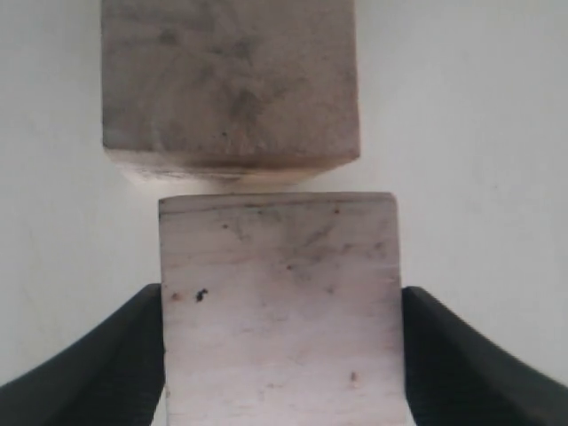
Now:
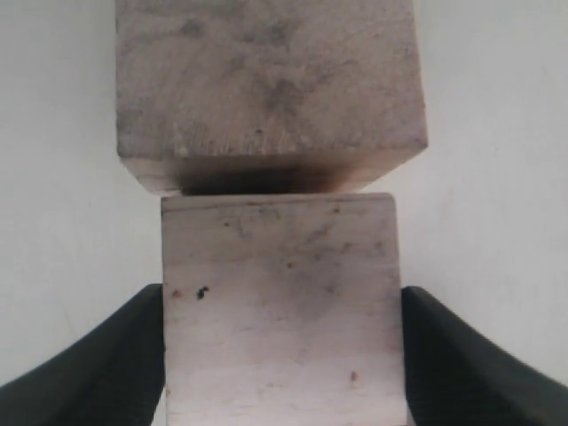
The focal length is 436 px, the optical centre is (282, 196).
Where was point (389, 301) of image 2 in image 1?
moved
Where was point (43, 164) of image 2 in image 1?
[14, 109]
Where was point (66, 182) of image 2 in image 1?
[36, 127]
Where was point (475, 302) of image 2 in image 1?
hidden
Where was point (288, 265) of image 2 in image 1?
moved
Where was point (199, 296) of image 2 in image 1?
moved
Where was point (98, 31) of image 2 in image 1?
out of view
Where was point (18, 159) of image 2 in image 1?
out of view
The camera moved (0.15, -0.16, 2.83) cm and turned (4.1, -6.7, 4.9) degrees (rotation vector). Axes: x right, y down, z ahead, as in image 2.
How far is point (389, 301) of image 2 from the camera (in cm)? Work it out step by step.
In image 1: it moved, so can't triangulate
Depth ≈ 9.8 cm
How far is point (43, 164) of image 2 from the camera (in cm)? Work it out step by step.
In image 1: (14, 109)
Lens distortion: small
Corrected for the turn = (14, 109) rotated by (-4.1, 6.7, -4.9) degrees = (77, 165)
Shift in x = 77 − 43 = 34 px
Pixels from centre = 77 − 282 = -205 px
Depth = (focal length × move right − pixels from centre × move ahead) / shift = (436 × 0.15 − (-205) × 2.83) / 34 = (65.4 − (-580.15)) / 34 = 645.55 / 34 = 19.0 cm
